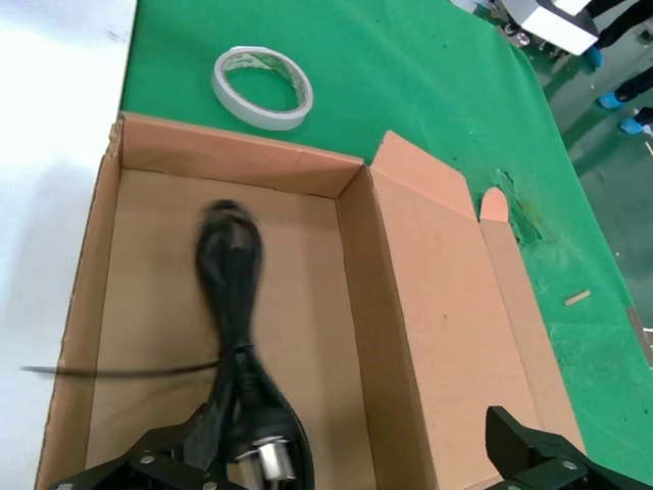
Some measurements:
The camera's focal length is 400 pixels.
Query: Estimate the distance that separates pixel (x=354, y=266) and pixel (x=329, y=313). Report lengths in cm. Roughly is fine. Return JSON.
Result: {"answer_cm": 4}
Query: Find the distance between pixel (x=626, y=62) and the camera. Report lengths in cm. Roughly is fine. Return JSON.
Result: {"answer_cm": 358}
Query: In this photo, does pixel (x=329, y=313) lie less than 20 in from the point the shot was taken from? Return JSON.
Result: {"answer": true}
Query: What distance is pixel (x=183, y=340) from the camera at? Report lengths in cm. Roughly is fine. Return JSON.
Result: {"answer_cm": 25}
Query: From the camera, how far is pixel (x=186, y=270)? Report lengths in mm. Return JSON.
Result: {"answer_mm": 269}
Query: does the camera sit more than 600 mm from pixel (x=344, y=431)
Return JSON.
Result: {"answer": false}
